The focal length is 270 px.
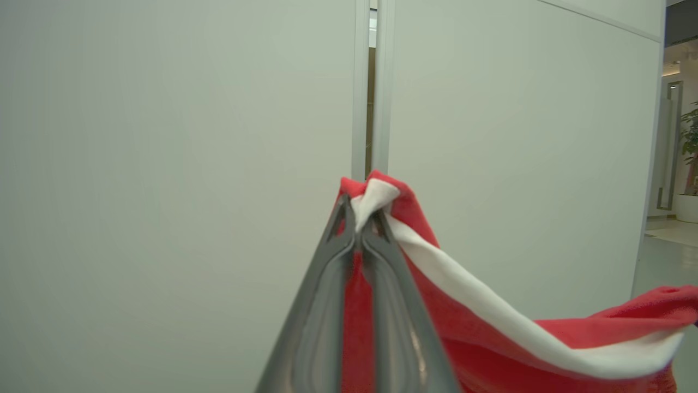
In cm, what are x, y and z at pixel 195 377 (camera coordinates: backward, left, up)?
(-52.3, 30.8, -38.5)

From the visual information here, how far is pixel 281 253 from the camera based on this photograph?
1.796 ft

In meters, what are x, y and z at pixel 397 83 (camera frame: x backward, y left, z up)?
(-0.581, -0.109, 0.228)

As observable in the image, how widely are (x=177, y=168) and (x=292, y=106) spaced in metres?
0.24

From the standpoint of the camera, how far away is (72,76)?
0.42 m

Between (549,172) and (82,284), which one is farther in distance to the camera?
(549,172)

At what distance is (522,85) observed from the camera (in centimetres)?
67.1

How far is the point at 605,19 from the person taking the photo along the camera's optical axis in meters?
0.72

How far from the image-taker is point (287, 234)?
0.55 meters

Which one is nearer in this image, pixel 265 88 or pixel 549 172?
pixel 265 88

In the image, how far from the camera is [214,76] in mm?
483

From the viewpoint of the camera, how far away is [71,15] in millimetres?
413

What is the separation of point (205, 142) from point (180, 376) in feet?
1.53

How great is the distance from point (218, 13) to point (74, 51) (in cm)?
24.5

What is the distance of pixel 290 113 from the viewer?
527 millimetres

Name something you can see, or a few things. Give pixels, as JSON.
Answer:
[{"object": "garment", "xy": [490, 328]}]

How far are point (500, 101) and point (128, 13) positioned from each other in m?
0.79

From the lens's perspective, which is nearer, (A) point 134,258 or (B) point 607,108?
(A) point 134,258
